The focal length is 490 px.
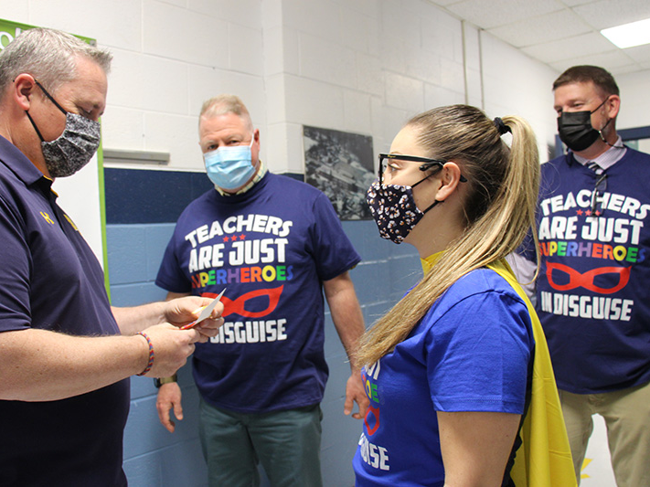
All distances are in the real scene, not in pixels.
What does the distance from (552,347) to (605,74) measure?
1133 millimetres

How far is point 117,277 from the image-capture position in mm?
1842

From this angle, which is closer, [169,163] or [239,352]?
[239,352]

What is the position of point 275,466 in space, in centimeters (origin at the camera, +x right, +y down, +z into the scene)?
(-18, 80, 175)

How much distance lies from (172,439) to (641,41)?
5225mm

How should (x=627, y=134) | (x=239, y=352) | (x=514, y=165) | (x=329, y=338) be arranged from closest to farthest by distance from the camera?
(x=514, y=165) < (x=239, y=352) < (x=329, y=338) < (x=627, y=134)

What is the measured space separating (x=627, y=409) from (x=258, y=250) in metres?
1.48

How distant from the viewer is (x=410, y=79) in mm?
3227

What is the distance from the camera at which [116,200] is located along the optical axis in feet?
6.01

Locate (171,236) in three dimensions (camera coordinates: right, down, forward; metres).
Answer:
(-0.64, -0.03, 2.02)

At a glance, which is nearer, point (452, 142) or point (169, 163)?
point (452, 142)

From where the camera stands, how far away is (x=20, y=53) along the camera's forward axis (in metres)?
1.10

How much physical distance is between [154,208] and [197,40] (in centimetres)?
78

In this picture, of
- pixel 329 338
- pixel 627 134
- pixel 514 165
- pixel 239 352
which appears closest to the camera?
pixel 514 165

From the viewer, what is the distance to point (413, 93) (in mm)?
3258

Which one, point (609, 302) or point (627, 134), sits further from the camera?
point (627, 134)

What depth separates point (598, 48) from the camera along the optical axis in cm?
483

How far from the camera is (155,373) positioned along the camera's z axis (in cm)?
109

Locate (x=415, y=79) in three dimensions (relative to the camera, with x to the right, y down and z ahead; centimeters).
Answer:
(60, -110, 329)

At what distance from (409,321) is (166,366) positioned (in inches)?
21.9

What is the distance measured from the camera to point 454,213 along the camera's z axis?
1.06 metres

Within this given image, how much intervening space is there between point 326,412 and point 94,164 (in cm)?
160

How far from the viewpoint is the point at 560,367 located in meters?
1.96
